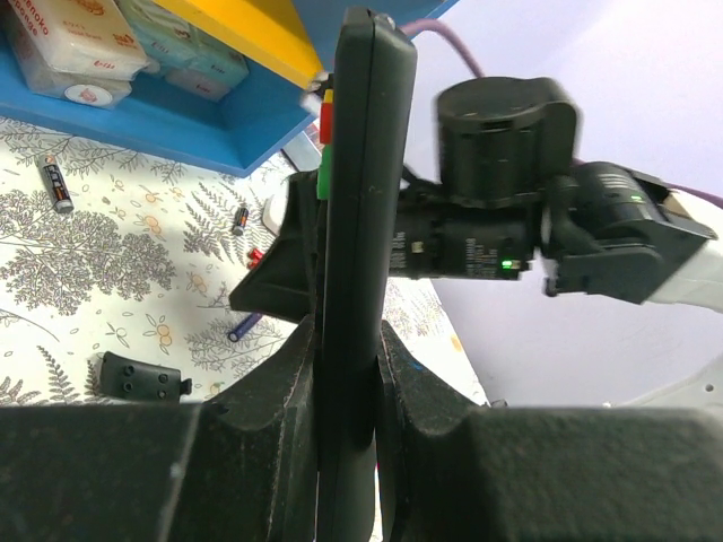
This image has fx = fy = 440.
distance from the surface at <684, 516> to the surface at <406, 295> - 667 mm
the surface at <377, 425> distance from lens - 82 mm
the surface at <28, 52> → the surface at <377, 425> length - 361 mm
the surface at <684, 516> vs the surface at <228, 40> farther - the surface at <228, 40>
